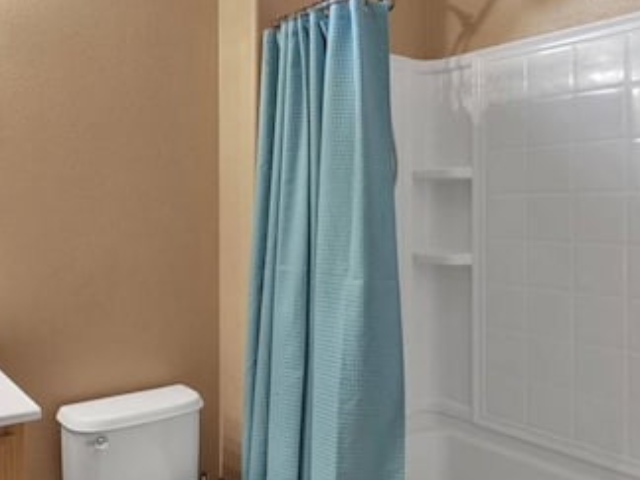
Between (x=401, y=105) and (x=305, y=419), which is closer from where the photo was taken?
(x=305, y=419)

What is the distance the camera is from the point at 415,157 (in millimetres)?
2365

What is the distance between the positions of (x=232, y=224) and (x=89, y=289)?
52cm

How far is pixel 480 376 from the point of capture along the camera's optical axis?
7.37 feet

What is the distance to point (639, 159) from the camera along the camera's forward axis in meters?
1.89

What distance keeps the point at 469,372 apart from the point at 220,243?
1.01 metres

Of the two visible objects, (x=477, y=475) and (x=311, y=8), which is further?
(x=477, y=475)

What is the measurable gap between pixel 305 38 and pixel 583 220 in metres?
1.03

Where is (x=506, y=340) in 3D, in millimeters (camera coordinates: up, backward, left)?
(-342, -2195, -623)

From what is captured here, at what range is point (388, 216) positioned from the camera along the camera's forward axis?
1594 millimetres

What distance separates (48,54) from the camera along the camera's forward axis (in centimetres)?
167

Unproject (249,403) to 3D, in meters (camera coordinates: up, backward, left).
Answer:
(-0.49, -1.83, 0.22)

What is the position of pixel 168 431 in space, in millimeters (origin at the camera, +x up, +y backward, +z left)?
(-570, -1775, 454)

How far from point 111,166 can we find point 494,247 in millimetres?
1331

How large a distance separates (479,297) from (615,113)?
0.73 metres

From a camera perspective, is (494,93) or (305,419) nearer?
(305,419)

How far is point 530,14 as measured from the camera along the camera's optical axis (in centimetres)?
214

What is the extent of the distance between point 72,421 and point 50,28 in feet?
3.69

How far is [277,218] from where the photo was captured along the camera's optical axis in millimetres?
1746

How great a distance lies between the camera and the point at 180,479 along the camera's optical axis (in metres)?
1.80

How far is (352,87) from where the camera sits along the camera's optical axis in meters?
1.58
